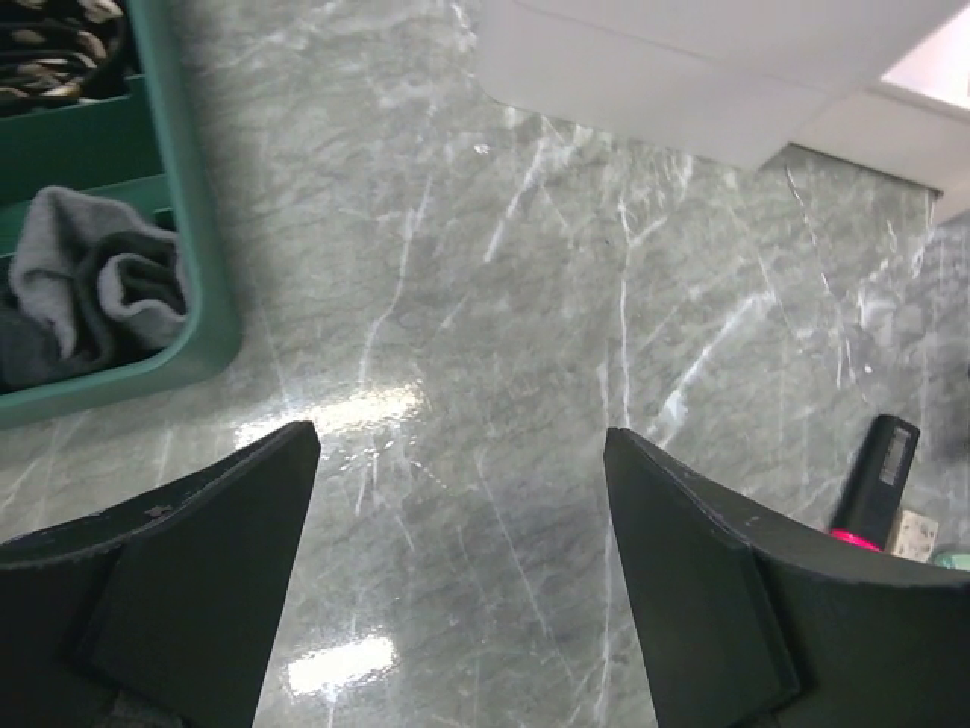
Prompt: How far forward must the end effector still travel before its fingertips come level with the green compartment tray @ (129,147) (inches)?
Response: 7.0 in

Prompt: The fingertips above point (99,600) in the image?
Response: yes

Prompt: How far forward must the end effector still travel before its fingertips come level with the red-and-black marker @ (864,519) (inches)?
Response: 2.3 in

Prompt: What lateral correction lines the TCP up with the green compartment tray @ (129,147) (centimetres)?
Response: left by 16.7 cm

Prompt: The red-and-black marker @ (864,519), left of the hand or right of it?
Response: right

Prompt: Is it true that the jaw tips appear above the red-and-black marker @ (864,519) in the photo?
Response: yes

